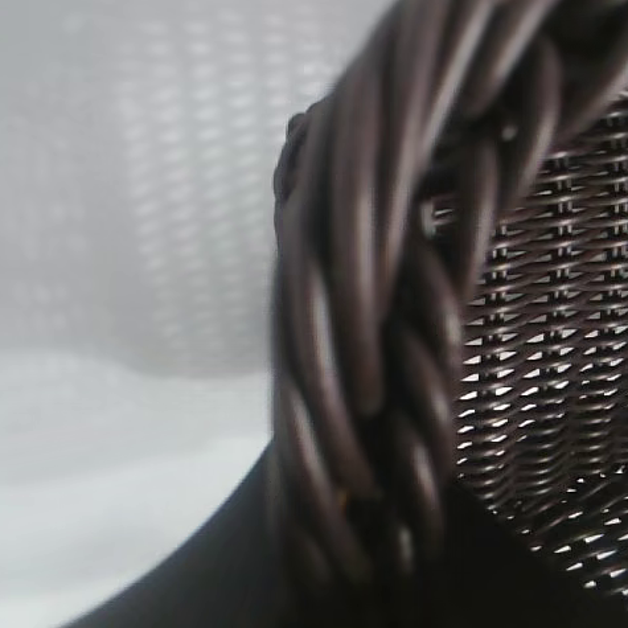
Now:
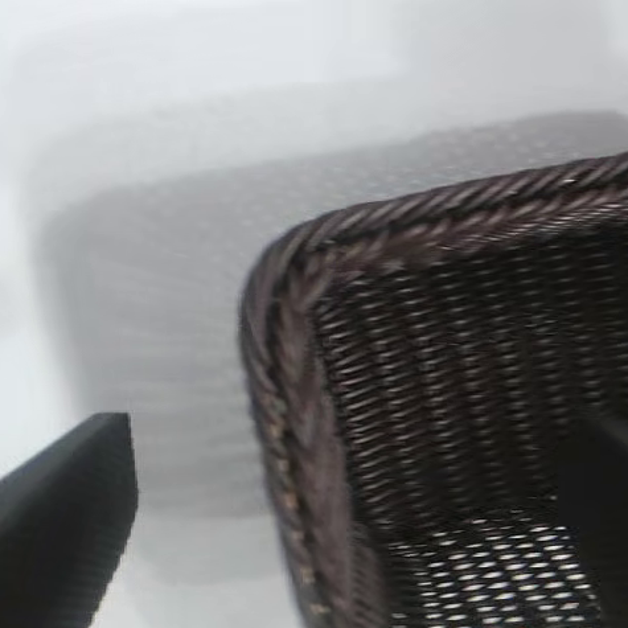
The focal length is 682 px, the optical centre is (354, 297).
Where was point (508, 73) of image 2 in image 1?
out of view
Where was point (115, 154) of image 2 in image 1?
out of view
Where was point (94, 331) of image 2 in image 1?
out of view
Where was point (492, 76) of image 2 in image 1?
out of view
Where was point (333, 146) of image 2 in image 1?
out of view
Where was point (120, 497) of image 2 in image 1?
on the gripper
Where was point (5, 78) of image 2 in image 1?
out of view
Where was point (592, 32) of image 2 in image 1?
out of view
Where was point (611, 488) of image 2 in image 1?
on the gripper
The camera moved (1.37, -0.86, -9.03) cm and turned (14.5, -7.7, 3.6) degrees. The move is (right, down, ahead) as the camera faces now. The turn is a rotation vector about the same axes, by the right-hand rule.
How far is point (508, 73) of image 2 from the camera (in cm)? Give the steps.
Match in image 1: out of view, so can't triangulate
Depth: about 35.2 cm
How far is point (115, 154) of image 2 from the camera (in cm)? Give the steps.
Match in image 1: out of view, so can't triangulate
Depth: about 30.3 cm
